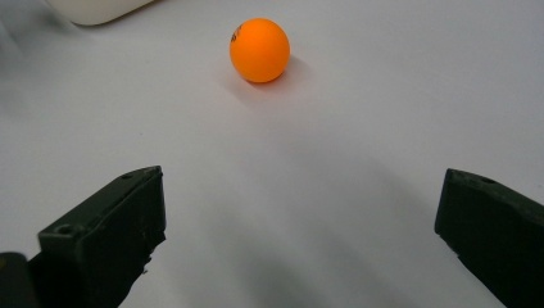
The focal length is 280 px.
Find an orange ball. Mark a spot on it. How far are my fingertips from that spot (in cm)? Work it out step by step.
Where the fingertips would meet: at (293, 170), depth ≈ 11.2 cm
Orange ball: at (259, 41), depth ≈ 17.0 cm
Forward = object depth - fingertip depth = 17.0 - 11.2 = 5.8 cm
Right of the fingertips ≈ -1.6 cm
Down from the fingertips ≈ -7.5 cm
Total distance = sqrt(forward^2 + right^2 + down^2) = sqrt(5.8^2 + (-1.6)^2 + (-7.5)^2) = 9.6 cm
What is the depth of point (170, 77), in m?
0.209
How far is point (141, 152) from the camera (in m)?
0.172
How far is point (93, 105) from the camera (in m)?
0.199
